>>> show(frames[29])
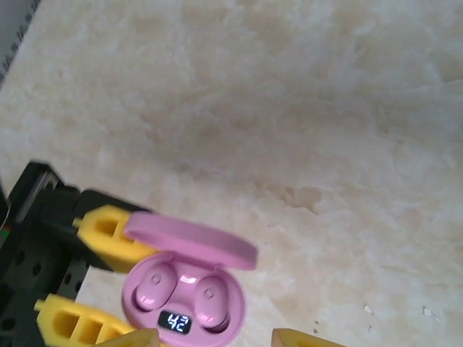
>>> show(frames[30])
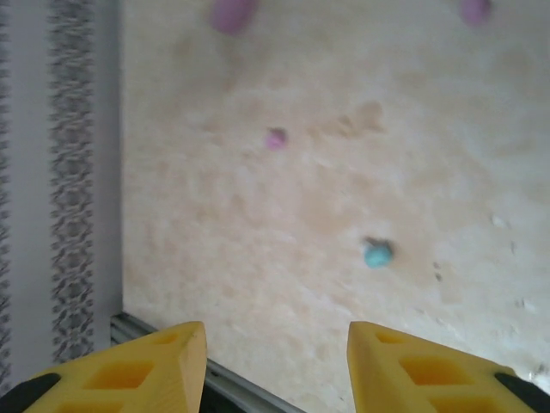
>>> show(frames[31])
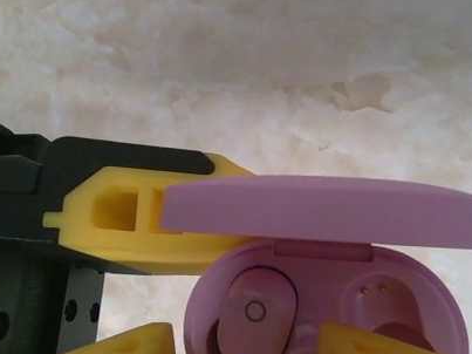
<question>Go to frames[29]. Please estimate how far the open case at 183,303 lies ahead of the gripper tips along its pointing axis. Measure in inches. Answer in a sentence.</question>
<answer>For the fingertips to be even with the open case at 183,303, the arm must advance 2.2 in.</answer>
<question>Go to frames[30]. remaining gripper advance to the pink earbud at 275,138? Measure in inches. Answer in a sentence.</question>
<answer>Along the gripper's pointing direction, the pink earbud at 275,138 lies ahead of the fingertips by 10.7 in.</answer>
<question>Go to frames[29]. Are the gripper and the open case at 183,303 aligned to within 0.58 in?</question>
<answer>No.</answer>
